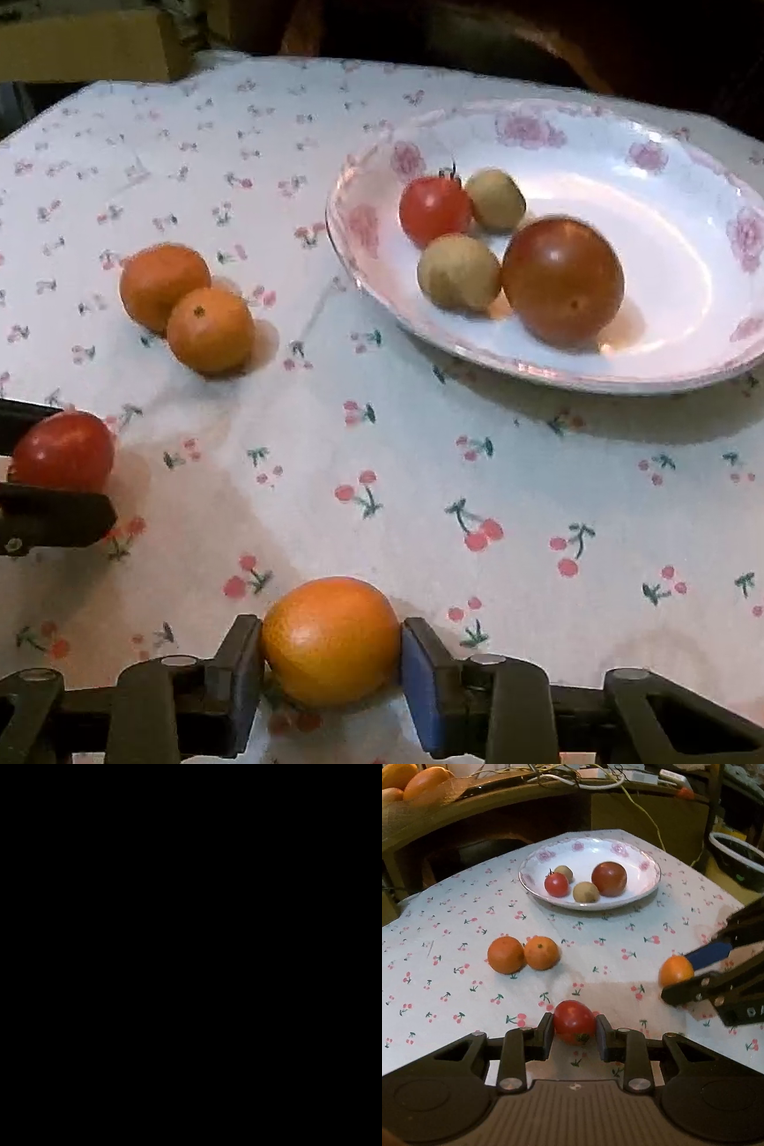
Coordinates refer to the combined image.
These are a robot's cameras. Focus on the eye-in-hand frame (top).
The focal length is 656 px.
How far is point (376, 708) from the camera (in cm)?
15.8
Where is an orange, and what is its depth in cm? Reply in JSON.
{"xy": [330, 640], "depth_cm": 13.0}
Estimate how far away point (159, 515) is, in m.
0.197
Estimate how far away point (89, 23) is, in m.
0.373
